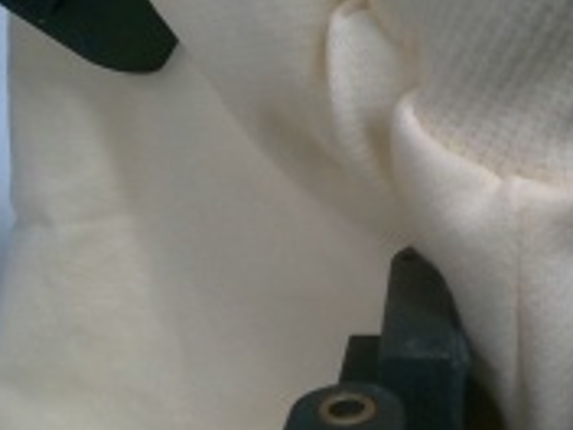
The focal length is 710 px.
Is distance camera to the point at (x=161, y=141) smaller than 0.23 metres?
yes
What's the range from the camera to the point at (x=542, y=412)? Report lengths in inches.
~3.0 inches
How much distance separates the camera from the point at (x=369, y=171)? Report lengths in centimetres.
~8.7 centimetres
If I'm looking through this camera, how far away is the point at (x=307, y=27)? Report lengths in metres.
~0.083 metres
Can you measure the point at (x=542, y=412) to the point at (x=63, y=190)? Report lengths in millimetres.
~122 millimetres
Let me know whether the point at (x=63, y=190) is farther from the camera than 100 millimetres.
yes
